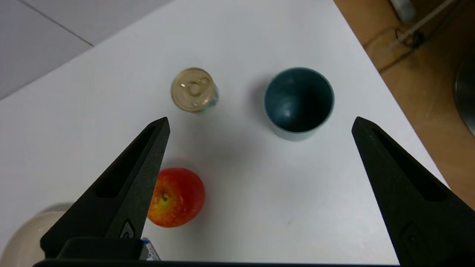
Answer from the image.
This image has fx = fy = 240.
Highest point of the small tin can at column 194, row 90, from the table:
0.04 metres
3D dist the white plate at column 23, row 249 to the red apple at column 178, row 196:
0.31 metres
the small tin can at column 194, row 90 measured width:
0.06 metres
